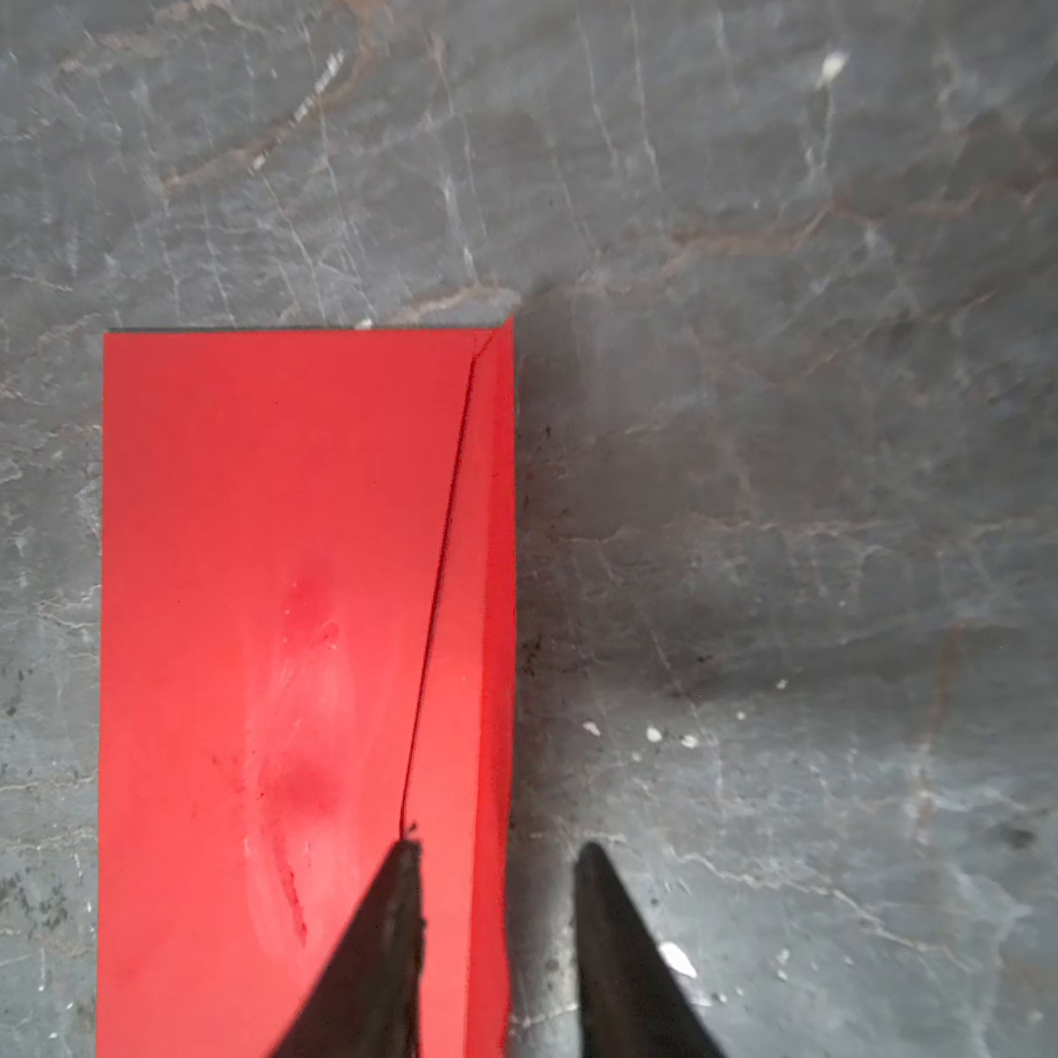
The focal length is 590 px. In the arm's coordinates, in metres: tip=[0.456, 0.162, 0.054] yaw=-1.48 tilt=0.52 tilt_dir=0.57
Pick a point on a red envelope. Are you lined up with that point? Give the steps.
Red envelope: at (308, 614)
Going straight down, the gripper lands at: (539, 760)
Error right in the image ≈ -0.057 m
Error up in the image ≈ 0.030 m
Image right, in the arm's axes = (cos(yaw), sin(yaw)) = (cos(-1.48), sin(-1.48)) = (0.091, -0.996)
Image up, in the arm's axes = (-sin(yaw), cos(yaw)) = (0.996, 0.091)
Move = error right * image right + error up * image up = -0.057 * (0.091, -0.996) + 0.030 * (0.996, 0.091) = (0.025, 0.060) m
New position = tip + move = (0.456, 0.162) + (0.025, 0.060) = (0.481, 0.222) m
Distance to move = sqrt(0.025^2 + 0.060^2) = 0.065 m
Lined up (within 0.02 m)? 0.065 >= 0.02, so no
